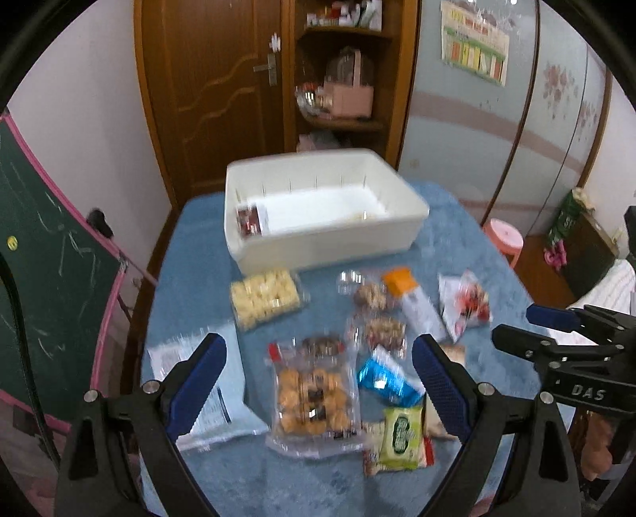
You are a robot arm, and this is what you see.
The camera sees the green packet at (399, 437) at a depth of 20 centimetres.
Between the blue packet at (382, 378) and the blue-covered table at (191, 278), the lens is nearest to the blue packet.
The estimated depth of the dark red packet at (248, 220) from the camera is 43 centimetres.
